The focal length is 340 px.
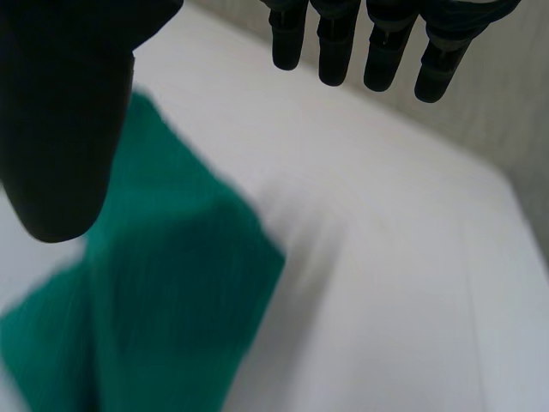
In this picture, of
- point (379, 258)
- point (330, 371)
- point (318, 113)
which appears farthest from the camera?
point (318, 113)

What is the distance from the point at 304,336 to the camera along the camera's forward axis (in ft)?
0.86

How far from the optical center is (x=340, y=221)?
372 mm

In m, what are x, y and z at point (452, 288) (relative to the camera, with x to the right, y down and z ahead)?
(0.195, 0.092, 0.362)

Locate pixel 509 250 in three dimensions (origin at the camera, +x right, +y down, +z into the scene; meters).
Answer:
(0.329, 0.065, 0.463)

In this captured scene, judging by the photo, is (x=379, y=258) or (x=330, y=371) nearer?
(x=330, y=371)

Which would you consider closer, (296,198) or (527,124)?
(296,198)

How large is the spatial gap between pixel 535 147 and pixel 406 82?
26.2 cm

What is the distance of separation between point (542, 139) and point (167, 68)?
0.65m

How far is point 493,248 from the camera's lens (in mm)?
451

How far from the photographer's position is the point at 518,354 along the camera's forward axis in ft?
1.09

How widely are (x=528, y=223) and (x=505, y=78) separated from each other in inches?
12.34

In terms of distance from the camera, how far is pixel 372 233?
1.232 ft

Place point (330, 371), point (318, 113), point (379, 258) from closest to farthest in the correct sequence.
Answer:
point (330, 371) < point (379, 258) < point (318, 113)

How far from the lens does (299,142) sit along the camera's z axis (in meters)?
0.46

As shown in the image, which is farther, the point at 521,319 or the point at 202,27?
the point at 202,27

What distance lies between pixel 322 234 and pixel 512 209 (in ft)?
1.39

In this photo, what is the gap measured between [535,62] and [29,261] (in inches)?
28.56

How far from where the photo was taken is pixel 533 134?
1.975 feet

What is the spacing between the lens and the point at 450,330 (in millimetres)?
322

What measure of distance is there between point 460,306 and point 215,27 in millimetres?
636

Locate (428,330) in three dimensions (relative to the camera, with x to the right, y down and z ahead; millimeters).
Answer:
(146, 119, 313)

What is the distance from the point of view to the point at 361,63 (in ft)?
2.12
